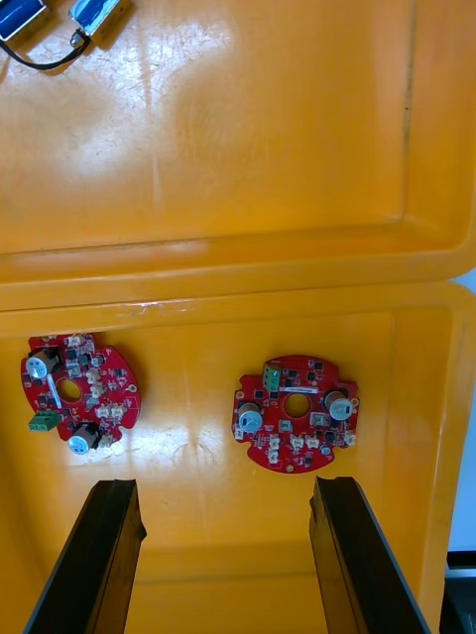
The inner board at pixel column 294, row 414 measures 9 cm across.
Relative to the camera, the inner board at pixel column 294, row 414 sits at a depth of 29 cm.
